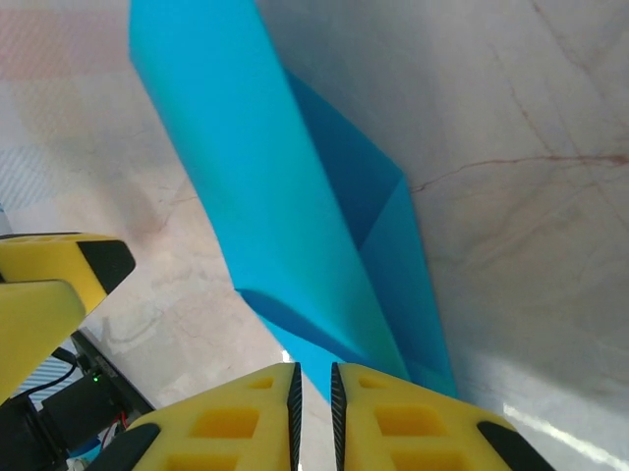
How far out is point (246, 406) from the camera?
69mm

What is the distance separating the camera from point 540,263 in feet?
0.26

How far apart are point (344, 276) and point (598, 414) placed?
0.06 m

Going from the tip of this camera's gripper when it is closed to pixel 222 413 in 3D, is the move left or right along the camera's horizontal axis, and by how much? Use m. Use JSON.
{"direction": "left", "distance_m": 0.017}

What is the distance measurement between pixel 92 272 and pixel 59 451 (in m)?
0.31

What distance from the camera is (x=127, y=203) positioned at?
0.21m

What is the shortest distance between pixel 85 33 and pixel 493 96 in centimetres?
17.9

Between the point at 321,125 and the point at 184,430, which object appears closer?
the point at 184,430

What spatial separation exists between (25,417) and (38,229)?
0.615ft

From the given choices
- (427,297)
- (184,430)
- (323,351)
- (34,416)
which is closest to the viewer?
(184,430)

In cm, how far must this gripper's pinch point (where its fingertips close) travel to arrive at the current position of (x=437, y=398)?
3.2

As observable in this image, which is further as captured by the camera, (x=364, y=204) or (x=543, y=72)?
(x=364, y=204)

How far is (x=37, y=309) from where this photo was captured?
0.378 feet

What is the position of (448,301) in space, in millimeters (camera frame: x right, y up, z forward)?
(35, -16, 97)

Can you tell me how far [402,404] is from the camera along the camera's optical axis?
6.9 cm

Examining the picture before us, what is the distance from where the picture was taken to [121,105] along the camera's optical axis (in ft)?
0.57

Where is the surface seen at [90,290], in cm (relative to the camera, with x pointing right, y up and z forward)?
(-10.4, -2.6, 18.2)

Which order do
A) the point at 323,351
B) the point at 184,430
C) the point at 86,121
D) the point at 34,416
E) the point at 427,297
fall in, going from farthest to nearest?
the point at 34,416
the point at 86,121
the point at 323,351
the point at 427,297
the point at 184,430

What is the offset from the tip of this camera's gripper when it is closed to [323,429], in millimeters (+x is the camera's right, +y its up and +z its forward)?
(4, -47, 71)

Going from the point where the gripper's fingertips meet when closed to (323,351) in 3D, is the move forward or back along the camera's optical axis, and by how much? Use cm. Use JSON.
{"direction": "forward", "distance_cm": 2.8}

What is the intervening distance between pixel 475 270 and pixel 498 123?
0.109 ft

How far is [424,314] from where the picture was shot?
4.00 inches

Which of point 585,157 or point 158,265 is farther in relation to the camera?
point 158,265

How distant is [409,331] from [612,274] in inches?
1.93

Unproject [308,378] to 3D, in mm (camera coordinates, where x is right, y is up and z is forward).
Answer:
(-1, -57, 156)

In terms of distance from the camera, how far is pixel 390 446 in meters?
0.06

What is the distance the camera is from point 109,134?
7.65 inches
